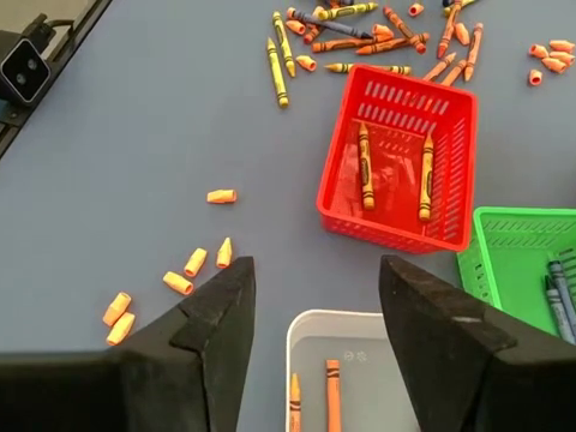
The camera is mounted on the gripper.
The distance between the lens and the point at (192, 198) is thirty-four centimetres.
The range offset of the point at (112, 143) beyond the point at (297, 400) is eight centimetres.
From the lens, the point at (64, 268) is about thirty centimetres away.
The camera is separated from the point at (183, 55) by forty centimetres.
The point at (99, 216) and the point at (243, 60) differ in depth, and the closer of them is the point at (99, 216).
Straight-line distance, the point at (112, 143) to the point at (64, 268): twelve centimetres.
